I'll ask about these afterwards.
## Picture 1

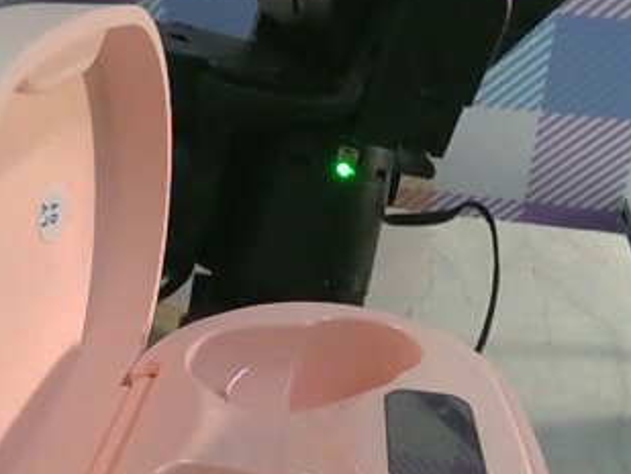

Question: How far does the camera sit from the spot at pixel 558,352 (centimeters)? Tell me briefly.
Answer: 52.9cm from the camera.

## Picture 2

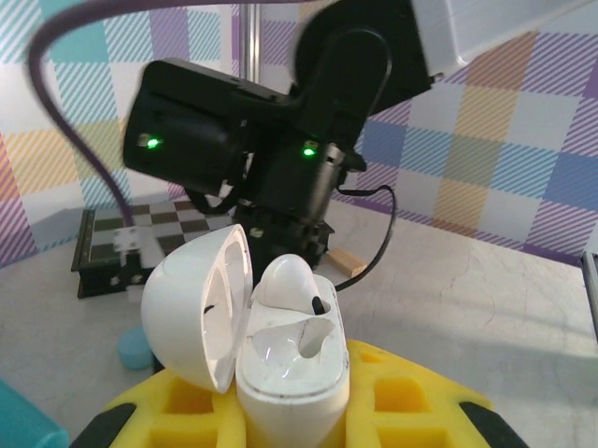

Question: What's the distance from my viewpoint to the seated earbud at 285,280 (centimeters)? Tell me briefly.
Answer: 8.0cm.

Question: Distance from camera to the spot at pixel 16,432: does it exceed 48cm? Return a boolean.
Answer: False

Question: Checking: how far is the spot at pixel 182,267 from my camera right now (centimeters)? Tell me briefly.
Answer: The spot at pixel 182,267 sits about 6.5cm away.

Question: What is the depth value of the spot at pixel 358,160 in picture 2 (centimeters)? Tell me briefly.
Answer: 22.5cm from the camera.

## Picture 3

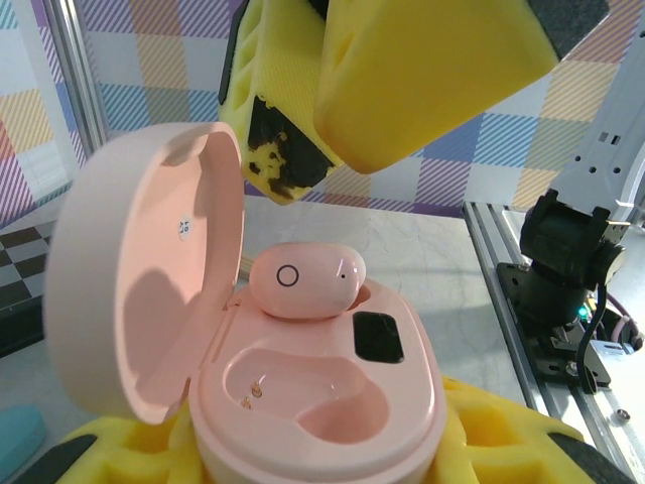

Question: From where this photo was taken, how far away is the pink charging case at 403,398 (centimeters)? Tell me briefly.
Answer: It's about 5.8cm away.

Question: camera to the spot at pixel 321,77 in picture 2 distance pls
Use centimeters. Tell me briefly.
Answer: Roughly 17.2cm from the viewpoint.

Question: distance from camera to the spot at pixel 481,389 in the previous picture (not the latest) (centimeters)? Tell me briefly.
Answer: The depth is 36.4cm.

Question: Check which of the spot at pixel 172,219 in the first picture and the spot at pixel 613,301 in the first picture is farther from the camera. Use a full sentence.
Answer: I think the spot at pixel 613,301 in the first picture.

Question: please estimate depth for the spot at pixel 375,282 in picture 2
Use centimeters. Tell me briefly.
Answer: 52.1cm from the camera.

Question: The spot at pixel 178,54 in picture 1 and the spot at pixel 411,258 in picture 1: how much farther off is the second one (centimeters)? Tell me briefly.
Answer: Looks like 42.3cm.

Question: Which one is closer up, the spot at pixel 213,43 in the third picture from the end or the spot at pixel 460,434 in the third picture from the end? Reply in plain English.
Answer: Should be the spot at pixel 460,434 in the third picture from the end.

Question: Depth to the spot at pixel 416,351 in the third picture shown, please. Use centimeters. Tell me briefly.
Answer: Roughly 7.0cm.

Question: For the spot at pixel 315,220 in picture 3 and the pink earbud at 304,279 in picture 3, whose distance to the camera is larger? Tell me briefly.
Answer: The spot at pixel 315,220 in picture 3, it's more distant.

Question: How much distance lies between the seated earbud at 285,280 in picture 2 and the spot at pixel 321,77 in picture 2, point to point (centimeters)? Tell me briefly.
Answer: Somewhere around 12.4cm.

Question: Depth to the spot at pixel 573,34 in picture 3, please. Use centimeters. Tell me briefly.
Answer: 6.4cm or so.

